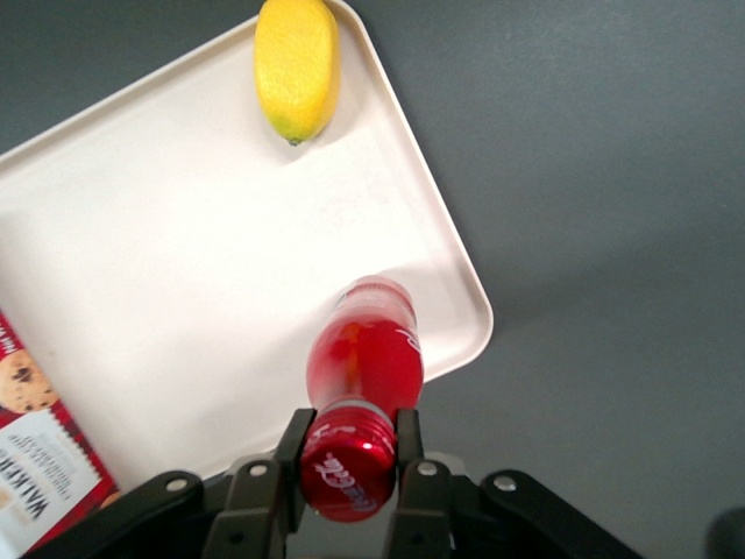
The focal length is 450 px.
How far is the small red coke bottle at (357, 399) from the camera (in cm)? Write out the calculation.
True span ≈ 4.1 cm
Opposite edges: (309, 396), (416, 403)
Span in pixels = √((416 − 309)² + (403 − 396)²) = 107 px
Distance from the camera = focal length × true span ÷ span in pixels = 450 × 4.1 ÷ 107 = 17.2 cm
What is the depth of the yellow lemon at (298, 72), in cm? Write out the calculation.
True span ≈ 4.9 cm
Opposite edges: (254, 72), (340, 72)
Span in pixels = 340 − 254 = 86 px
Distance from the camera = focal length × true span ÷ span in pixels = 450 × 4.9 ÷ 86 = 25.6 cm
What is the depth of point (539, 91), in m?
0.298
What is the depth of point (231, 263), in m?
0.318
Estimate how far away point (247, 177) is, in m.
0.307
